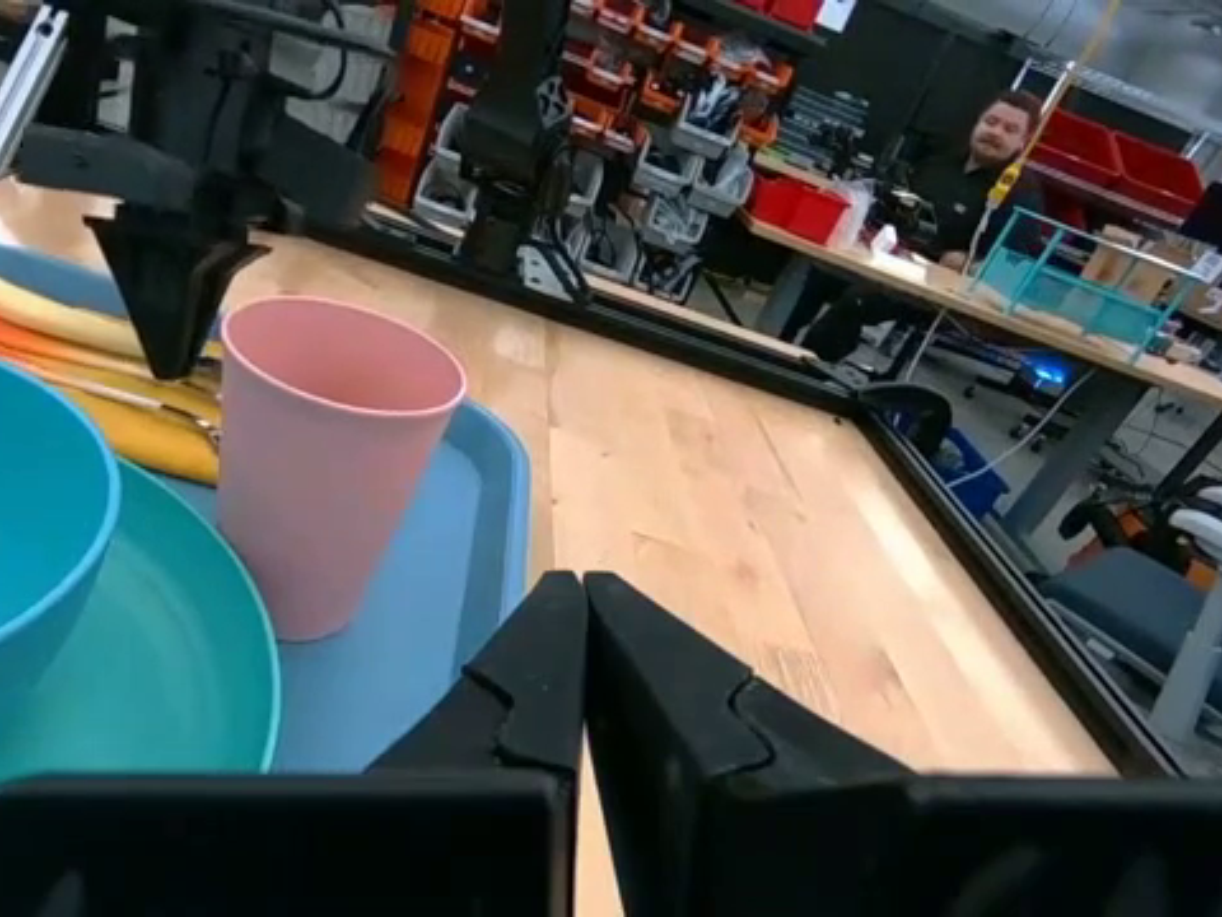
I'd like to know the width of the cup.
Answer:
6.7cm
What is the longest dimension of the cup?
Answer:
12.1cm
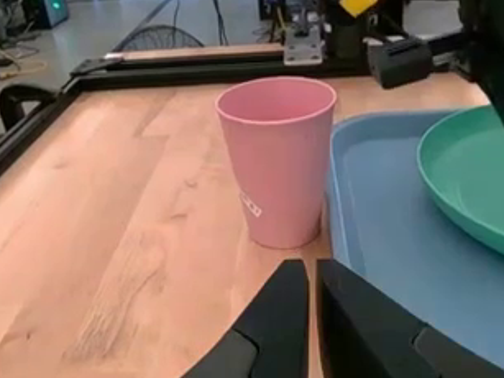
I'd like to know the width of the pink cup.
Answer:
6.6cm
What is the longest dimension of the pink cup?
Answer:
12.4cm
